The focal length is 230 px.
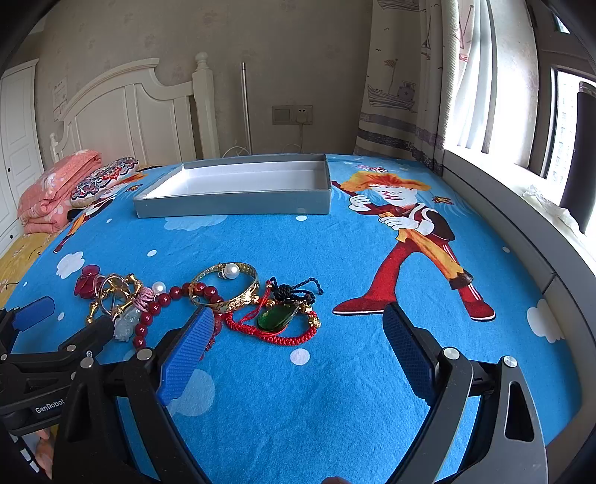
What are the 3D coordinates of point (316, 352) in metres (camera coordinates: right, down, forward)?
(0.011, 0.071, 0.142)

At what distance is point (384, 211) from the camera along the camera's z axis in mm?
289

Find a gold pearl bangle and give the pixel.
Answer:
[225,285]

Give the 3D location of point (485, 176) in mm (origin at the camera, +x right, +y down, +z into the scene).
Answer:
(299, -113, 267)

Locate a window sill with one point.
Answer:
(521, 209)

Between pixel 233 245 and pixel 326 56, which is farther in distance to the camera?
pixel 326 56

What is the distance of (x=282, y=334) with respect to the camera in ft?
0.503

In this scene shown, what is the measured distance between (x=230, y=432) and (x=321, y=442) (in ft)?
0.172

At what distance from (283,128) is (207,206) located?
0.807 meters

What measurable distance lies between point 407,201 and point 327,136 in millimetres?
759

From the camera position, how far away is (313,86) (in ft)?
2.662

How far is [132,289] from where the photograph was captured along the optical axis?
7.16 inches

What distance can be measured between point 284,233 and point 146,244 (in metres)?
0.178

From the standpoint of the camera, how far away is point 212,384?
4.76 inches

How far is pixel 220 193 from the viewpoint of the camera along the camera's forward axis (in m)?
0.269

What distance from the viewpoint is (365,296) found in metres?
0.179

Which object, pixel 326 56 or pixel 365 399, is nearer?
pixel 365 399

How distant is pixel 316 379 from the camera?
0.414ft

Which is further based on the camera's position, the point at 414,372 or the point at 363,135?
the point at 363,135
